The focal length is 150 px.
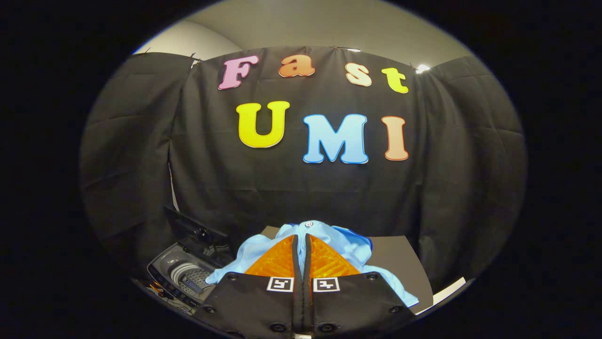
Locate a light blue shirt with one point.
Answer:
[348,245]

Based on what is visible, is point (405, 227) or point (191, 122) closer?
point (191, 122)

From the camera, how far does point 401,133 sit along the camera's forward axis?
736mm

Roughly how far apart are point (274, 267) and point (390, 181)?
0.88m

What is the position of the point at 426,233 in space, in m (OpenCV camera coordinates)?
(0.685, 0.377, 0.611)

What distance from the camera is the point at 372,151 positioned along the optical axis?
2.580 ft

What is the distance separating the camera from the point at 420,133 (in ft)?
2.32

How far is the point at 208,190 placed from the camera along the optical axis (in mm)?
842

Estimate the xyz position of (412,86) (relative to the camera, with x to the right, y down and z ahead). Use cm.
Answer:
(72.0, -68.7, 66.9)

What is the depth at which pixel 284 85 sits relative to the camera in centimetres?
77.2

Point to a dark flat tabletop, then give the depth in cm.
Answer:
(400,263), 23.1 cm

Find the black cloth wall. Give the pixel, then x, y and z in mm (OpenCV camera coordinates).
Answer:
(301, 188), at (-26, 83, 871)

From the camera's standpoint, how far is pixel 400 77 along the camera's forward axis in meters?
0.67

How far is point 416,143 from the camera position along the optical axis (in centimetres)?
73.2

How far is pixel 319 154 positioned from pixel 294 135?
185 mm

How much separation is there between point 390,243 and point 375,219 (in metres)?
0.59

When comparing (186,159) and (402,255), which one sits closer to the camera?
(402,255)

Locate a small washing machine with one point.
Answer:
(181, 278)

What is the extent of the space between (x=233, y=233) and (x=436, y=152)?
54.74 inches

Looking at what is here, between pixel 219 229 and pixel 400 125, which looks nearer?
pixel 400 125

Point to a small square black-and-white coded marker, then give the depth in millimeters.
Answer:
(280, 284), 60 millimeters

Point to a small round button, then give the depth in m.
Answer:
(309, 224), 0.156 m

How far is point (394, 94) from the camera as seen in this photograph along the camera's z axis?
706mm
